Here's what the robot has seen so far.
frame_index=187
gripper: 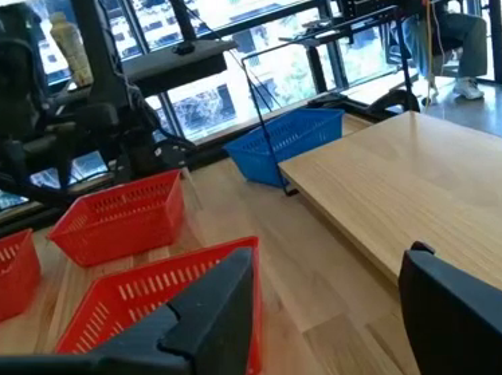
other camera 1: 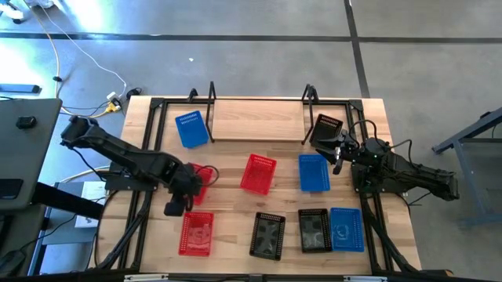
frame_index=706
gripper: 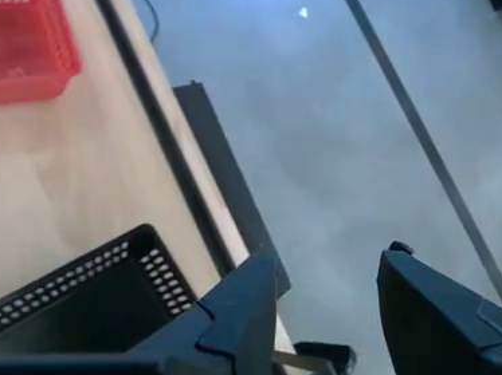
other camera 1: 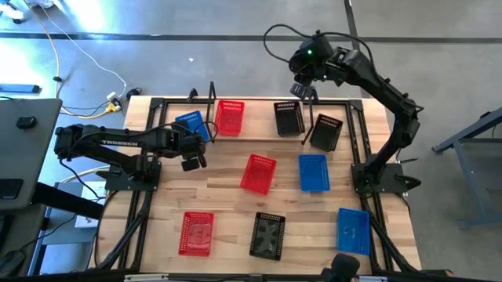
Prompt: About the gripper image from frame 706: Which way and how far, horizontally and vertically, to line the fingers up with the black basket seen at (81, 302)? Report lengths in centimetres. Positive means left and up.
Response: [17.4, -14.8]

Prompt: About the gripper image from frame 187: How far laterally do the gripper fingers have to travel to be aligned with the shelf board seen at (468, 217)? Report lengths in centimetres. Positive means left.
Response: -13.0

